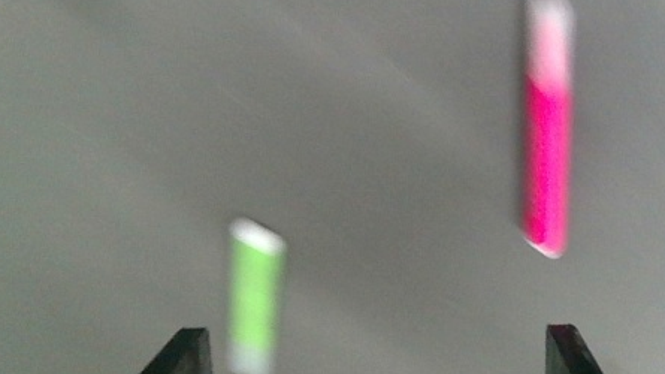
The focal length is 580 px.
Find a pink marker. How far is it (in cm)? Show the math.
Pixel: (550, 18)
Edges: (528, 122), (573, 122)
Apparent size = 573 - 528 = 45 px
True size: about 2.0 cm
Distance = focal length * true size / apparent size = 580 * 2.0 / 45 = 25.8 cm
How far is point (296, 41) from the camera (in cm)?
26.0
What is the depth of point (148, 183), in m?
0.319
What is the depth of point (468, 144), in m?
0.279
